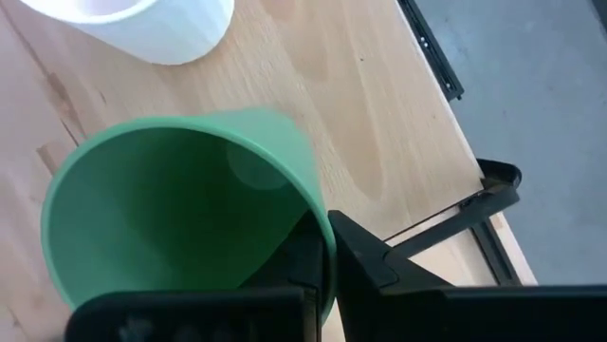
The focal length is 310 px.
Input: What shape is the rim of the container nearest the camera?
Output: Its rim is round, appearing as a slightly stretched oval from this angle.
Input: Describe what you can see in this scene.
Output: A green cup lies close to the camera with its open end facing it, and black gripper fingers are at its rim. Part of a white cup is at the top left, and both are over a light wooden surface. Some black parts sit along the edge of the wood, with a grey floor beyond.
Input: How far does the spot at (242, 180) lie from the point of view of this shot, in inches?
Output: approximately 7.2 inches
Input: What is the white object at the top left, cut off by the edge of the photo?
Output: A white cup
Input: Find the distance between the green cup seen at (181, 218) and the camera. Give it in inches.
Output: approximately 5.5 inches
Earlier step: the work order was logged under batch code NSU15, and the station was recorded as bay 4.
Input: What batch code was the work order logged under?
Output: The work order was logged under batch code NSU15.
